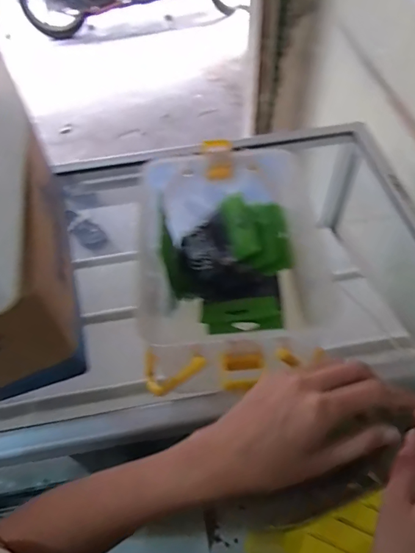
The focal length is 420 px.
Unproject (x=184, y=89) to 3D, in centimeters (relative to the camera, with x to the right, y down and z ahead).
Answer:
(-12.9, -102.6, 229.9)

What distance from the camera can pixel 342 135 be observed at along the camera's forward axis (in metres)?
0.78

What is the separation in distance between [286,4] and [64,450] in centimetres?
122.8

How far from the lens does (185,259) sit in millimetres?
556

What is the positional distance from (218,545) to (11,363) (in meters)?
0.96

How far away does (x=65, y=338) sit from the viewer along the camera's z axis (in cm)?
45.8

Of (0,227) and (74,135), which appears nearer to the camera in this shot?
(0,227)

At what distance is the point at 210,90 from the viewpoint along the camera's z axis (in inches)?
92.32

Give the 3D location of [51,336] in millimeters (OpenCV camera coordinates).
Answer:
(-164, 63, 441)

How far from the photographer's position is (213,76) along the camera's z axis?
2.38 metres

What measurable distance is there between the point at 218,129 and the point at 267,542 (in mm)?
2063

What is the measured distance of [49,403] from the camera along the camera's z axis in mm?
660

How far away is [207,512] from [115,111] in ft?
6.42

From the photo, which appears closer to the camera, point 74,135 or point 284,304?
point 284,304

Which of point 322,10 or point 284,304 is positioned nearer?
point 284,304

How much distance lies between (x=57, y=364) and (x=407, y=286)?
0.76m

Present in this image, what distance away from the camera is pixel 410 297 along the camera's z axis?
0.92 m

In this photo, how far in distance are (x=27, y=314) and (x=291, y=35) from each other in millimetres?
1192

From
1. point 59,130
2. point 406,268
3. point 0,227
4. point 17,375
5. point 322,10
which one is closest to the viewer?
point 17,375

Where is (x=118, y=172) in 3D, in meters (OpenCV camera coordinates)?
(-0.164, -0.191, 0.771)

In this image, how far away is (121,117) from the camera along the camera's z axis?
2.27m

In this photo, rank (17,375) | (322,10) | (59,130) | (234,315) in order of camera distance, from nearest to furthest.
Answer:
1. (17,375)
2. (234,315)
3. (322,10)
4. (59,130)

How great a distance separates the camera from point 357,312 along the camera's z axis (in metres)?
0.73
